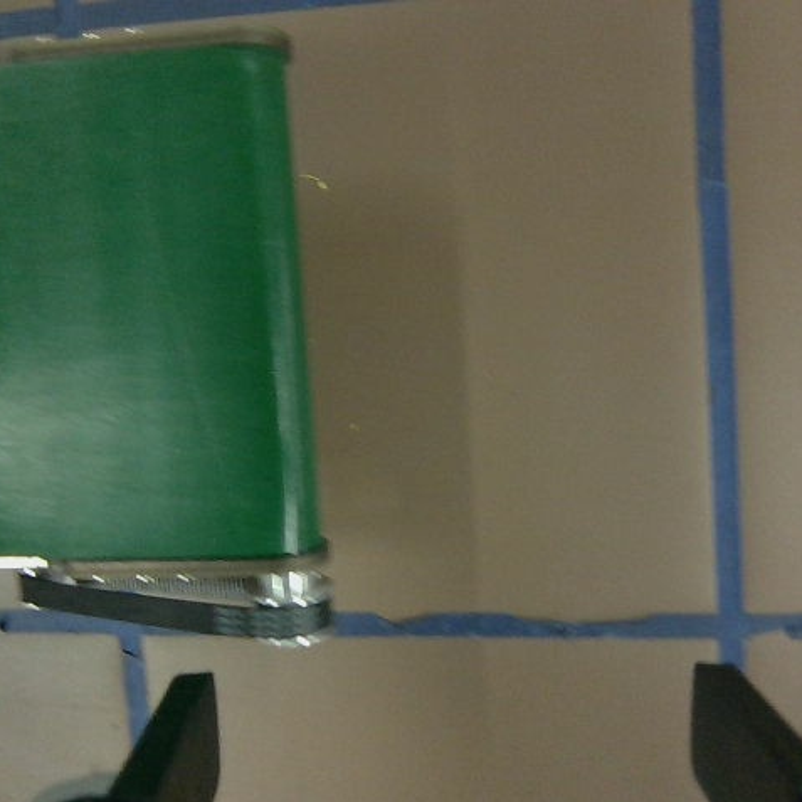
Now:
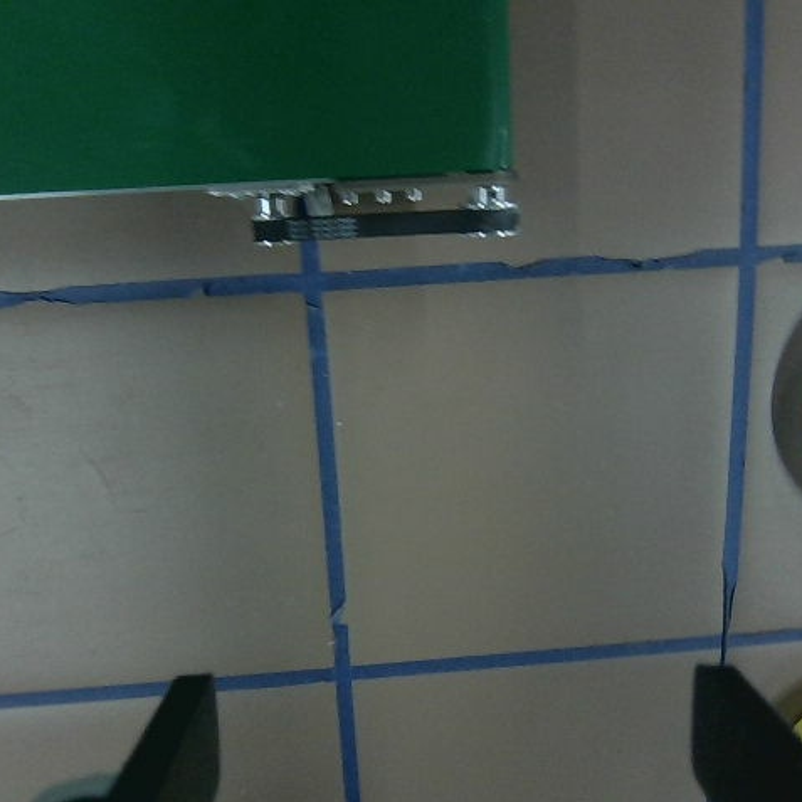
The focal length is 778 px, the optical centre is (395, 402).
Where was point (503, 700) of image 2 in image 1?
out of view
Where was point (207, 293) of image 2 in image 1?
[3, 629]
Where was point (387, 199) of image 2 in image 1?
[150, 578]
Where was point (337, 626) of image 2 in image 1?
out of view
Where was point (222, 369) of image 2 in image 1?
[21, 720]
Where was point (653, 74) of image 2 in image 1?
[574, 380]
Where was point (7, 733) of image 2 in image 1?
out of view
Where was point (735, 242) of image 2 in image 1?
[710, 607]
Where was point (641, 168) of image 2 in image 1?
[563, 501]
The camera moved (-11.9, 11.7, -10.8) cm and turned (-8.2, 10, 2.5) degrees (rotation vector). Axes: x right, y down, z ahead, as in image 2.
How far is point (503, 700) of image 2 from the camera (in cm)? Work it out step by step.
Same point in image 1: out of view, so can't triangulate
Depth ≈ 49.3 cm
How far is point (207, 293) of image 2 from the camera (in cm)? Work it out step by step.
Same point in image 1: (3, 629)
Lens distortion: small
Corrected for the turn = (3, 629) rotated by (8.2, -10, -2.5) degrees = (-159, 551)
Parallax in x = -159 - 207 = -366 px
Pixels from centre = -159 - 395 = -554 px
Depth = (focal length × move right - pixels from centre × move ahead) / parallax = (778 × (-11.9) - (-554) × (-10.8)) / (-366) = (-9258.2 - 5983.2) / (-366) = -15241.4 / (-366) = 41.6 cm
